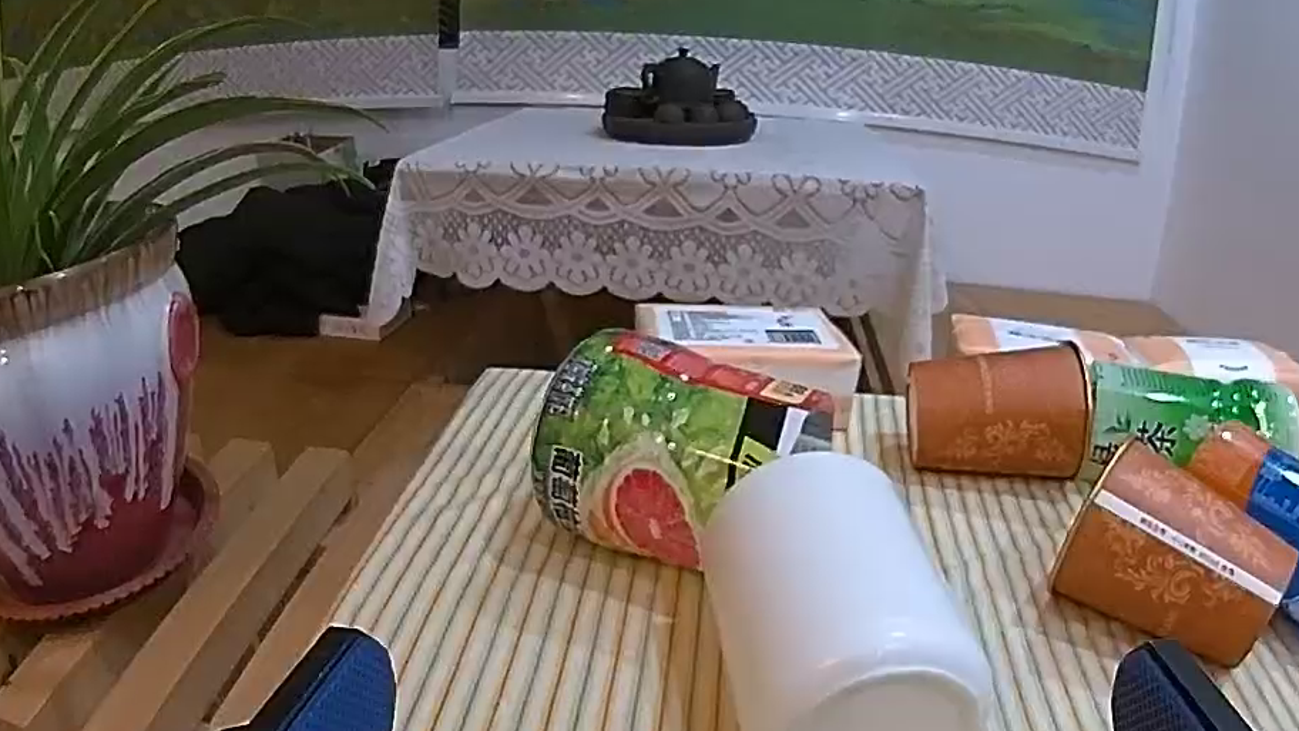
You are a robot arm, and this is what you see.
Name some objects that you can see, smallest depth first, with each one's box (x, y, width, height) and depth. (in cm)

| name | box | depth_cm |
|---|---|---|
| brown paper cup | [1051, 443, 245, 224] | 29.7 |
| green fruit-print can | [531, 331, 305, 238] | 30.9 |
| brown paper cup | [907, 345, 184, 134] | 40.6 |
| white lace tablecloth | [366, 107, 580, 272] | 110.9 |
| black teapot | [602, 46, 154, 99] | 131.6 |

